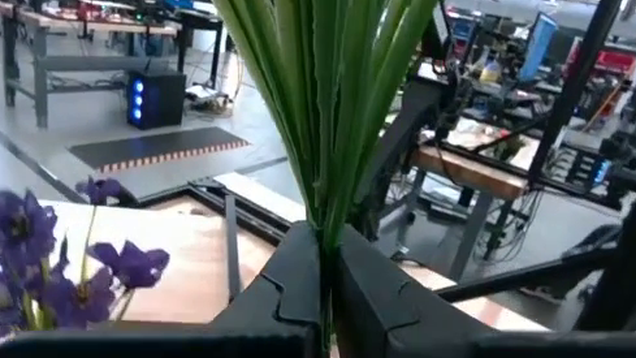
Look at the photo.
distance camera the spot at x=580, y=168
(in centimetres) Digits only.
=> 215.2
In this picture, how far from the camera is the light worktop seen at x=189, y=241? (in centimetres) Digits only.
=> 48.7
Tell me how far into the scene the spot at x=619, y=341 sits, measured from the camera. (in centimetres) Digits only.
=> 3.7
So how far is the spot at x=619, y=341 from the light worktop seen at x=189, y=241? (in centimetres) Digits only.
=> 48.8
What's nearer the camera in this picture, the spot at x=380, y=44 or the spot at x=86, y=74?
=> spot at x=380, y=44
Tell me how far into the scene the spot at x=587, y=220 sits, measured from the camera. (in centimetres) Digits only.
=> 348.5
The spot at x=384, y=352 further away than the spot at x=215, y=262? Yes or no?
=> no
